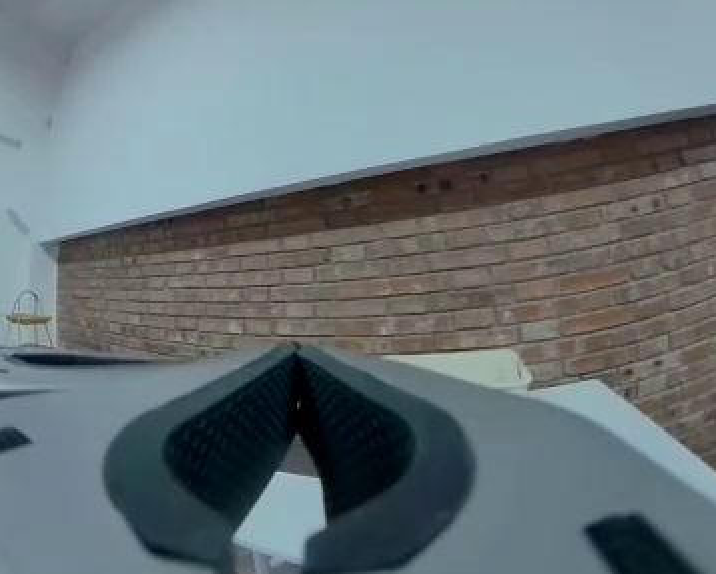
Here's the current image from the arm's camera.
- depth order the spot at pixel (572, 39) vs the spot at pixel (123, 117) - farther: spot at pixel (123, 117)
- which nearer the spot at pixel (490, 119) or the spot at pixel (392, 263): spot at pixel (490, 119)
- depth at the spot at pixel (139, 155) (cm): 101.5
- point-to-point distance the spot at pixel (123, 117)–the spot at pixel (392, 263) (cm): 144.1
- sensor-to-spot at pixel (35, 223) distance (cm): 129.1
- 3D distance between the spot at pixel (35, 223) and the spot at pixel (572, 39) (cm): 285.5
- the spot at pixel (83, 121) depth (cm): 114.8
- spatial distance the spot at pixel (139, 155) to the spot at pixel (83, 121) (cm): 76.3
